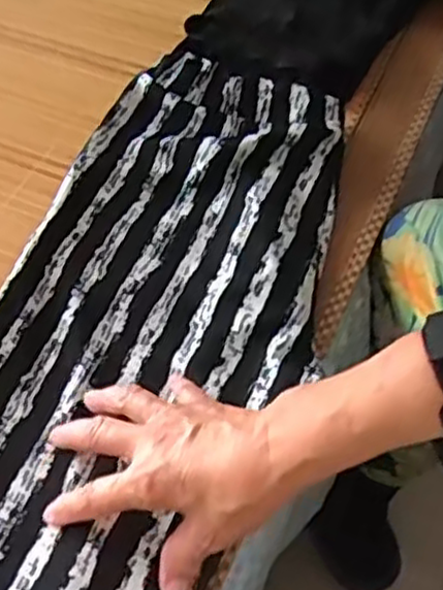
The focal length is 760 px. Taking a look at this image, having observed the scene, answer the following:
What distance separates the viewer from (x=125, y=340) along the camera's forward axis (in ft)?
1.872

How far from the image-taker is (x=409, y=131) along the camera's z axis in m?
0.706

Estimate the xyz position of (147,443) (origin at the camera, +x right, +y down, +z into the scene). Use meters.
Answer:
(-0.045, 0.087, 0.454)

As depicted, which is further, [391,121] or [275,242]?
[391,121]

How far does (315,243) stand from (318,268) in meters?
0.024

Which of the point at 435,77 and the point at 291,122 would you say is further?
the point at 435,77

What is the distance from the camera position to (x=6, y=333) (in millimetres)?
554

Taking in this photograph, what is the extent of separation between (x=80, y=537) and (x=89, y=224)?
0.827 ft

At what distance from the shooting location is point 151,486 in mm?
433

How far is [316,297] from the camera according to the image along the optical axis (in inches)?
23.69

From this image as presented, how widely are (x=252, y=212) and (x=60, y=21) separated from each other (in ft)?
1.153

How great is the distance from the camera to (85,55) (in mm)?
758

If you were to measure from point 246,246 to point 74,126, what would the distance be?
219mm

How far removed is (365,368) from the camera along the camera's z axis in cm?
40.6

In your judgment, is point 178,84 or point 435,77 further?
point 435,77

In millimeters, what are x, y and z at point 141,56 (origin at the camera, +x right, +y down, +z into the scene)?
(-81, -242, 754)

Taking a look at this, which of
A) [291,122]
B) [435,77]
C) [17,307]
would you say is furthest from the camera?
[435,77]

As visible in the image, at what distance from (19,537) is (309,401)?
21.4 centimetres

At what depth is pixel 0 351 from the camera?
1.796 ft

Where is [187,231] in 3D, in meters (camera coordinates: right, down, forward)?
(-0.029, -0.053, 0.623)

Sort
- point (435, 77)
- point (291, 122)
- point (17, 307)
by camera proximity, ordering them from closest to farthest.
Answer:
point (17, 307)
point (291, 122)
point (435, 77)

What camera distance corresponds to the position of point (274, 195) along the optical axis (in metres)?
0.628
